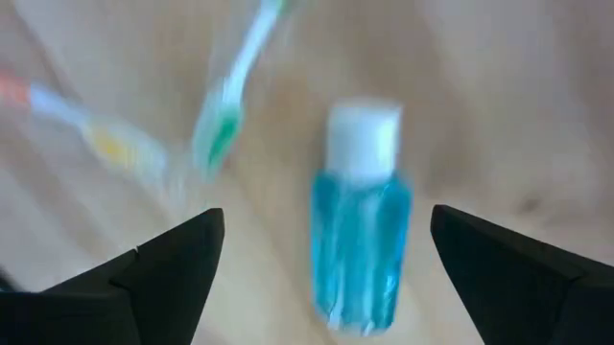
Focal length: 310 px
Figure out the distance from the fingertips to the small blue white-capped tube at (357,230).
approx. 1.2 cm

